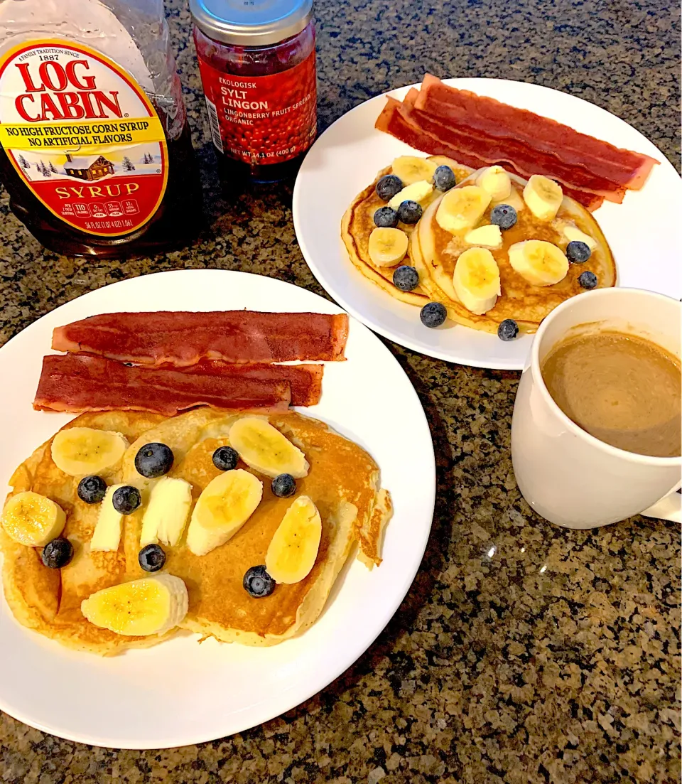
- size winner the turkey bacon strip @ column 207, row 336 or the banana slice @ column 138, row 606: The turkey bacon strip.
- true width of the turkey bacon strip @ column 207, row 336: 2.7cm.
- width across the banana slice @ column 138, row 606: 2.8cm.
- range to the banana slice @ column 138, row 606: 43.8cm.
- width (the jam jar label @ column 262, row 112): 6.8cm.
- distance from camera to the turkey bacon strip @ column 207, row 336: 53.9cm.
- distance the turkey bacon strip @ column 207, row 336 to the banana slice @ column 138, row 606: 17.4cm.
